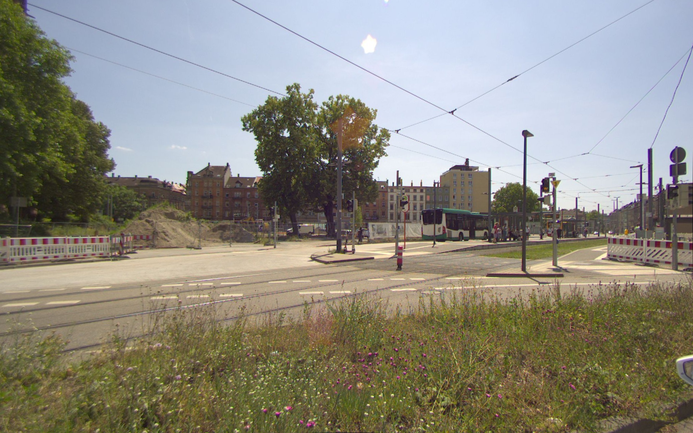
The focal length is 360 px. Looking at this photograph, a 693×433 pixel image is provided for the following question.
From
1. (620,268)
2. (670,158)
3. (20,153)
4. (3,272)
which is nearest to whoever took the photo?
(3,272)

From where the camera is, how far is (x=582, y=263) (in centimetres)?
1430

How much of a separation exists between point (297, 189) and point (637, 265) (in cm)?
3841

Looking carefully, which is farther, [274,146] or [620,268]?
[274,146]

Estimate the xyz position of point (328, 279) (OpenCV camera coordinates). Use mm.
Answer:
(-564, 1622, 9924)

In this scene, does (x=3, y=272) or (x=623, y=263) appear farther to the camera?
(x=623, y=263)

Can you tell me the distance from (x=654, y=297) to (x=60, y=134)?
36.3m

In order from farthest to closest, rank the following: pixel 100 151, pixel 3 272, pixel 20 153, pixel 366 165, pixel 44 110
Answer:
pixel 366 165, pixel 100 151, pixel 44 110, pixel 20 153, pixel 3 272

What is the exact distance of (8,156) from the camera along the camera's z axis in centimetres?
2408

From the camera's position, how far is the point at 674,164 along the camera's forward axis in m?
13.8

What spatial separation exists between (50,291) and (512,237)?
124 feet

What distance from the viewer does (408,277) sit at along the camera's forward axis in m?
10.3

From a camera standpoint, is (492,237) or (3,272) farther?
(492,237)

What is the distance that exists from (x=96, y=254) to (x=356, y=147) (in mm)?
38487

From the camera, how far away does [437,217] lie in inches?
1304

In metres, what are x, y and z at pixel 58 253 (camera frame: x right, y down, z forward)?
(-13.03, 1.47, 15.91)

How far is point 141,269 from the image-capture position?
39.6 ft

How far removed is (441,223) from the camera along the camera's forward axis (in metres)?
32.9

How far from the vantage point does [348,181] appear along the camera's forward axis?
171ft

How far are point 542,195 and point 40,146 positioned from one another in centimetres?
3390

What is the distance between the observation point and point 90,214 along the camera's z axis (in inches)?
2509

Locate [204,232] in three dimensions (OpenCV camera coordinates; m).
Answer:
(-15.36, 1.37, 37.67)

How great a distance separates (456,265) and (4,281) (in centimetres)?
1381
